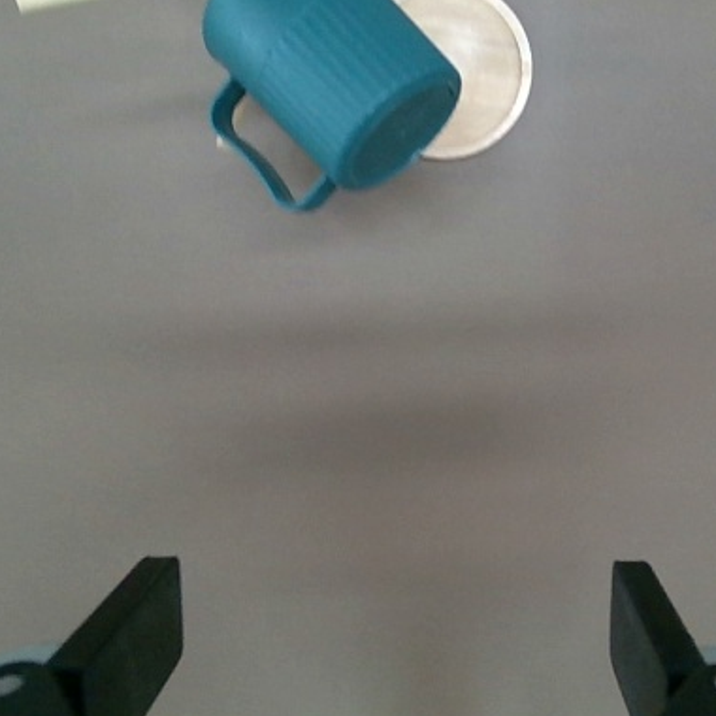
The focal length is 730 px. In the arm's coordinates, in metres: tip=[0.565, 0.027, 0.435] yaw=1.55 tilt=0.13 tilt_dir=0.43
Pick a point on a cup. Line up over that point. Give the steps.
Cup: pixel (300, 25)
Where the gripper would land: (402, 265)
Offset right in the image: about -0.040 m
Offset up in the image: about 0.148 m
Image right, in the arm's axes = (cos(yaw), sin(yaw)) = (cos(1.55), sin(1.55)) = (0.021, 1.000)
Image up, in the arm's axes = (-sin(yaw), cos(yaw)) = (-1.000, 0.021)
Move = offset right * image right + offset up * image up = -0.040 * (0.021, 1.000) + 0.148 * (-1.000, 0.021) = (-0.149, -0.037) m
Goal = tip + move = (0.565, 0.027) + (-0.149, -0.037) = (0.416, -0.010) m
Distance to move = sqrt((-0.149)^2 + (-0.037)^2) = 0.154 m
Lined up already (within 0.02 m)? 0.154 >= 0.02, so no
